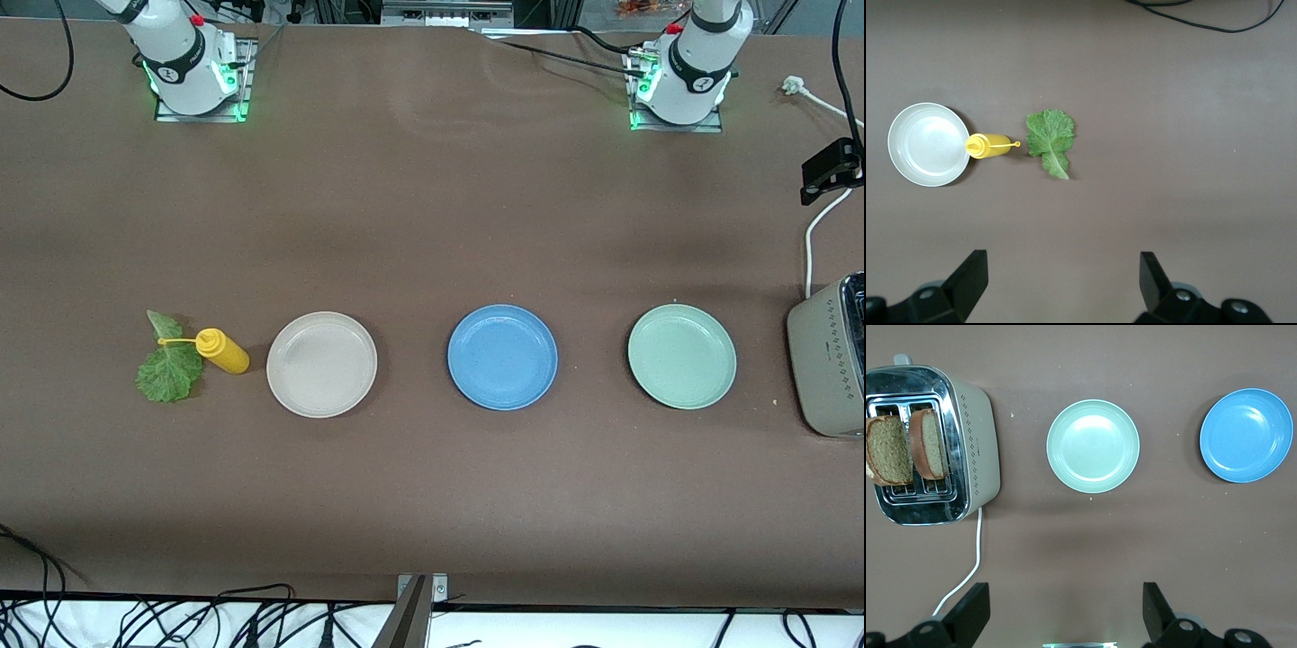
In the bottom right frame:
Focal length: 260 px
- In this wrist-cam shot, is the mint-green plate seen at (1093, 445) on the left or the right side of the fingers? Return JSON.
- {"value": "right"}
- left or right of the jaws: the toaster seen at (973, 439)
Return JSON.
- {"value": "left"}
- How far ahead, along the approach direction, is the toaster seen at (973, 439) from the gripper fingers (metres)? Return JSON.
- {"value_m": 0.30}
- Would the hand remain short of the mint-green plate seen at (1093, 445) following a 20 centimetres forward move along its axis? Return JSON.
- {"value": true}
